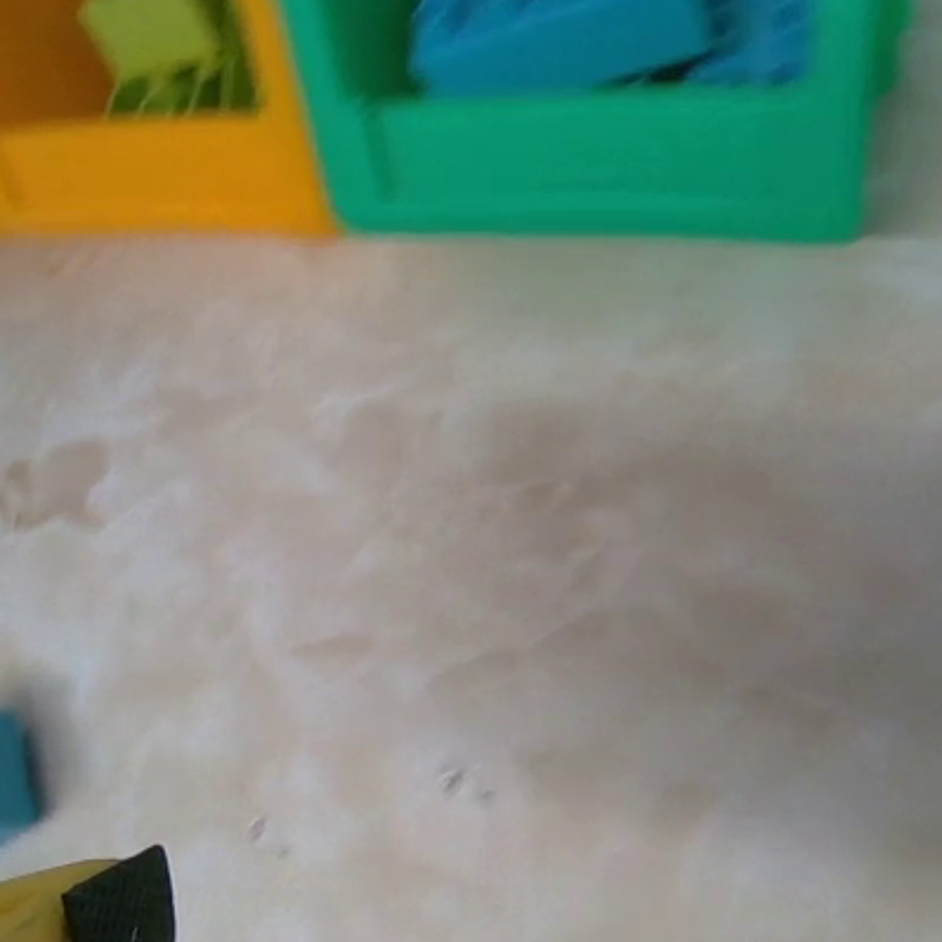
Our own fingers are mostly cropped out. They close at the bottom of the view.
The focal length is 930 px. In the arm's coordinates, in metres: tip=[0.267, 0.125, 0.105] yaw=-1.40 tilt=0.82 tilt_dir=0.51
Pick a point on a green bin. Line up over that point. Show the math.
Green bin: pixel (607, 180)
Spot straight below the gripper: (771, 881)
Offset right in the picture ≈ -0.020 m
Offset up in the picture ≈ 0.137 m
Picture right, in the arm's axes = (cos(yaw), sin(yaw)) = (cos(-1.40), sin(-1.40)) = (0.170, -0.985)
Picture up, in the arm's axes = (-sin(yaw), cos(yaw)) = (0.985, 0.170)
Move = offset right × picture right + offset up × picture up = -0.020 × (0.170, -0.985) + 0.137 × (0.985, 0.170) = (0.132, 0.043) m
Target = tip + move = (0.267, 0.125) + (0.132, 0.043) = (0.399, 0.168) m
Length of the move = √(0.132² + 0.043²) = 0.139 m
Lined up before moving (within 0.02 m)? 0.139 ≥ 0.02, so no
